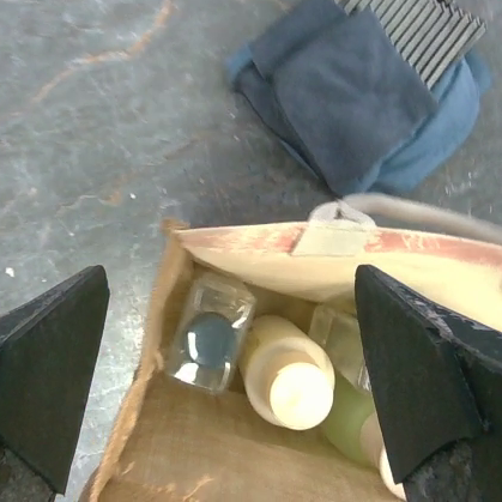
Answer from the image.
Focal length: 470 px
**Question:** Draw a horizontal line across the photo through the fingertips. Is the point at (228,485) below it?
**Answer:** yes

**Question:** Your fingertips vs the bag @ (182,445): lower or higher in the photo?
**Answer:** higher

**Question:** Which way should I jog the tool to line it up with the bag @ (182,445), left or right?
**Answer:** left

